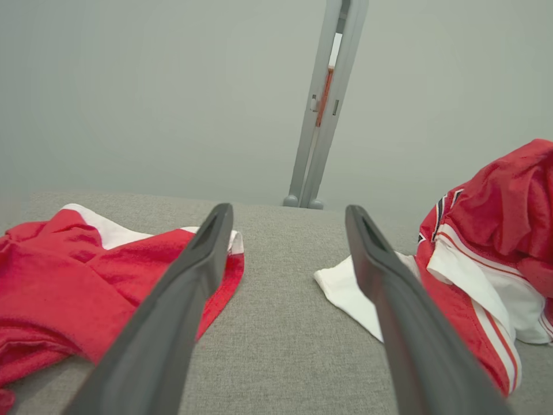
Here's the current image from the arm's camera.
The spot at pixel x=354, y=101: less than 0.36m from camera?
no
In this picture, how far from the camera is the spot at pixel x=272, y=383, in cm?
Somewhere near 19.7cm.
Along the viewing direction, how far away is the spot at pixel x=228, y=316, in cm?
Maybe 23.7cm.
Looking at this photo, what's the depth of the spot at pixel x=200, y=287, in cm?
7.6cm.
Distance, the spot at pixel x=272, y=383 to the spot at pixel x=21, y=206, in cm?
I get 36.9cm.
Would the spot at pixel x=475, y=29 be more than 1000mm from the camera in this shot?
no
